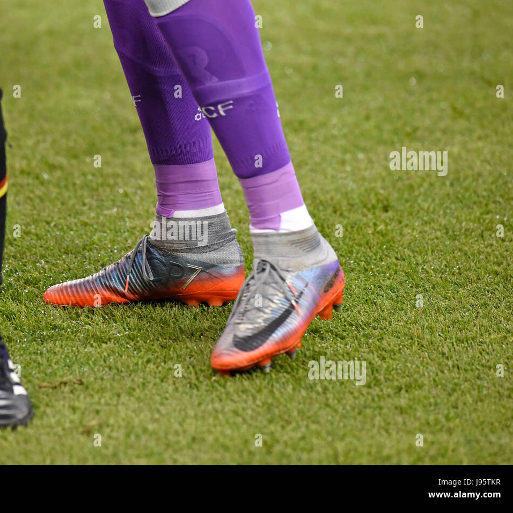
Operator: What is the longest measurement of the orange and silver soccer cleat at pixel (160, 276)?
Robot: 0.32 m
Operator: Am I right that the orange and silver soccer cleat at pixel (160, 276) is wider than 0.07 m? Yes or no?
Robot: yes
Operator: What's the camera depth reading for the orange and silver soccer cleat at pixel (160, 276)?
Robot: 1.69 m
